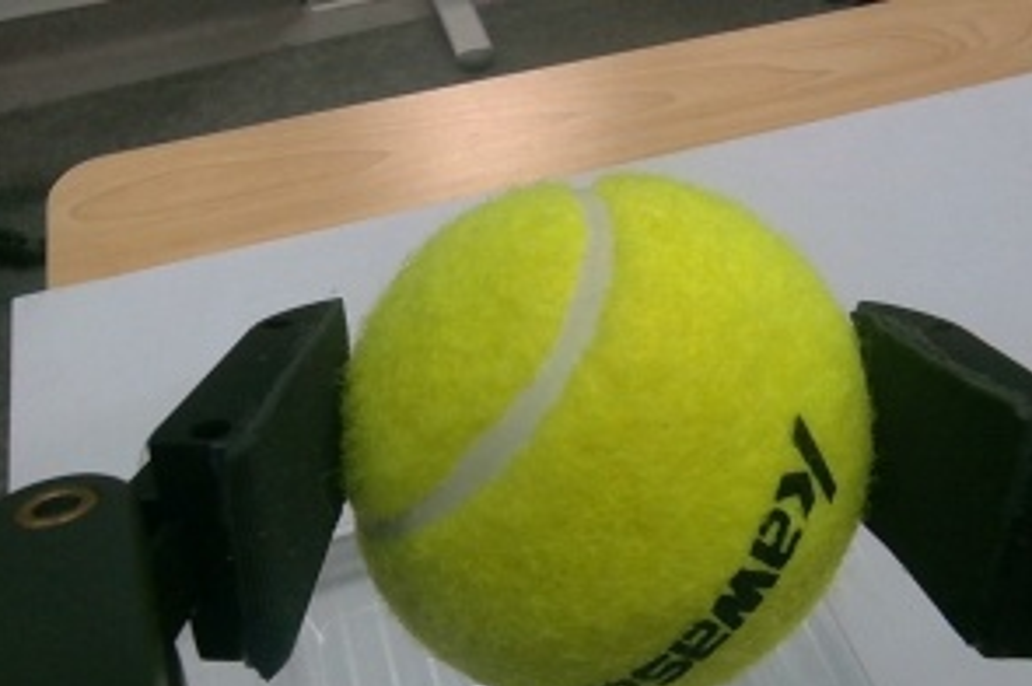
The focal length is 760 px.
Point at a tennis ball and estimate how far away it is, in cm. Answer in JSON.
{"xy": [606, 393], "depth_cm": 7.8}
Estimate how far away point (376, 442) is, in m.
0.093
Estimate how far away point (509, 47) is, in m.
1.466
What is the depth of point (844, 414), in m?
0.090
